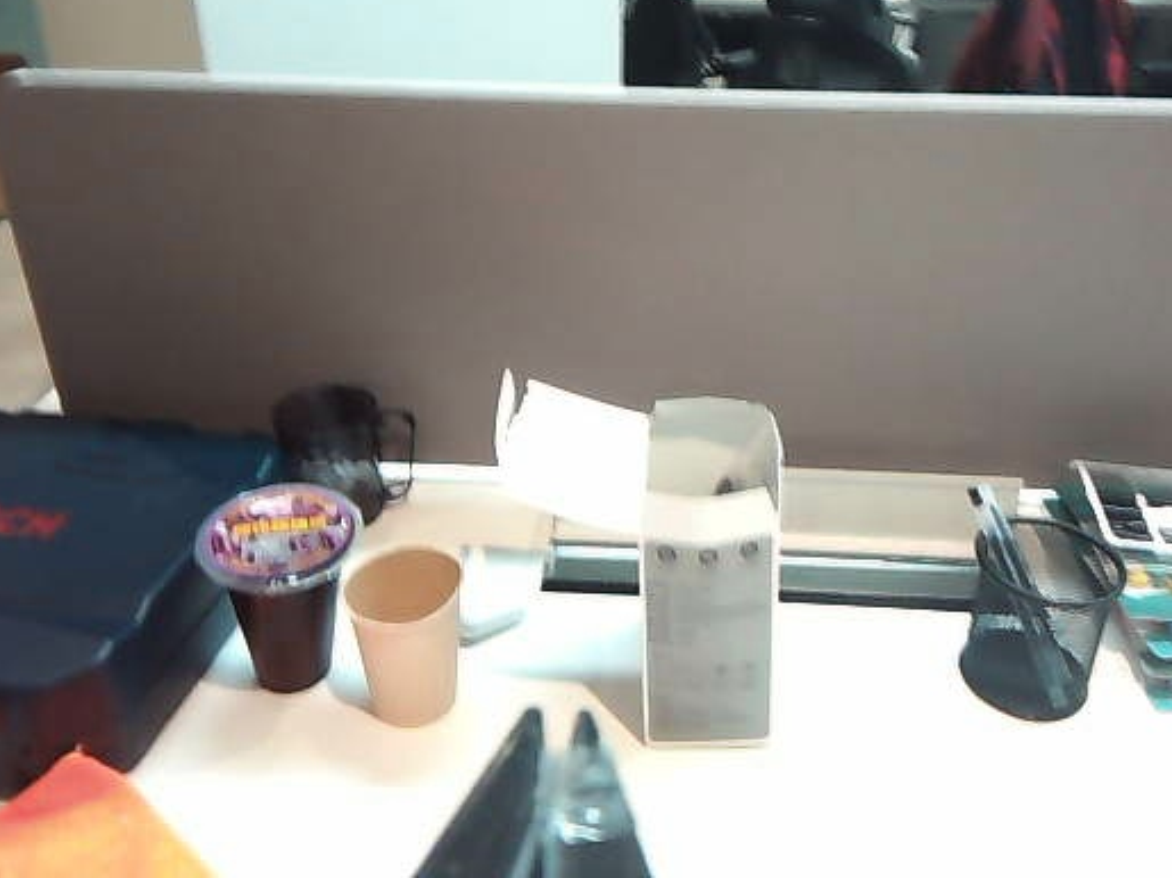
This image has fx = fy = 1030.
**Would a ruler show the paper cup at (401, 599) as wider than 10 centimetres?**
No.

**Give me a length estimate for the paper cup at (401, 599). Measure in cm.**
10.7 centimetres.

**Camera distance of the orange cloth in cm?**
57.3 centimetres.

